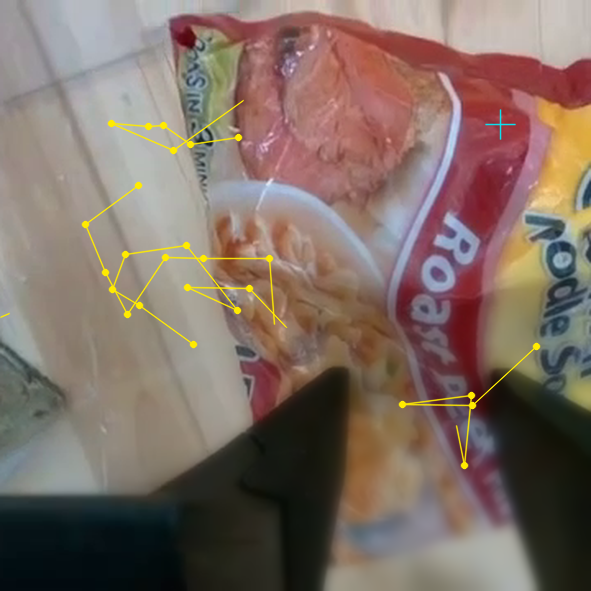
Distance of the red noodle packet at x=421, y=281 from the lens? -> 3.9 inches
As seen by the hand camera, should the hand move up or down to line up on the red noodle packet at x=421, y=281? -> up
